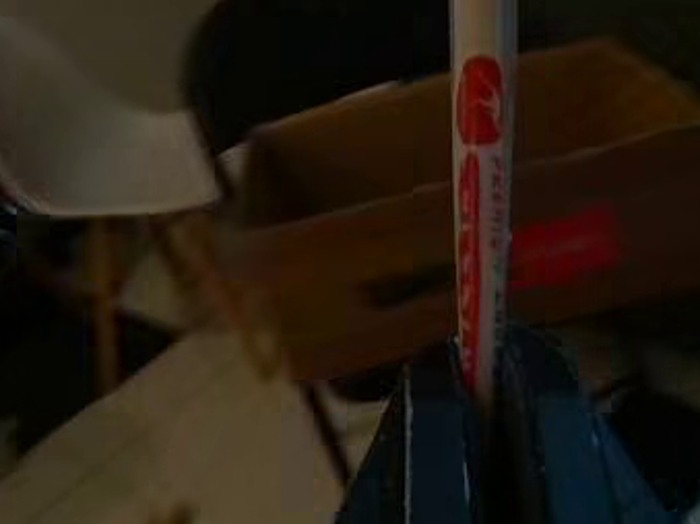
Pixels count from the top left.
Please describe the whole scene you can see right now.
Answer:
The view is dim, with a slim white packet or stick with red printing held upright near the dark blue fingers of the gripper. Behind it is an open brown cardboard box with a red patch on its side. A white chair with wooden legs stands on a light floor at the left.
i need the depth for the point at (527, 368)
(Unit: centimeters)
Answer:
Approximately 8.9 cm.
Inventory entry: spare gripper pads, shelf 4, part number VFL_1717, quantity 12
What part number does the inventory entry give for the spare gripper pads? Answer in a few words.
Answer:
VFL_1717
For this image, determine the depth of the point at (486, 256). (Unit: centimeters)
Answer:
Approximately 8.8 cm.
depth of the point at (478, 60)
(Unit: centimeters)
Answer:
Approximately 8.4 cm.
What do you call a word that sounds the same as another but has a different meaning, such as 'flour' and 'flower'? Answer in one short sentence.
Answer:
It is called a homophone.
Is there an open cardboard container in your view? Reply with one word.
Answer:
Yes
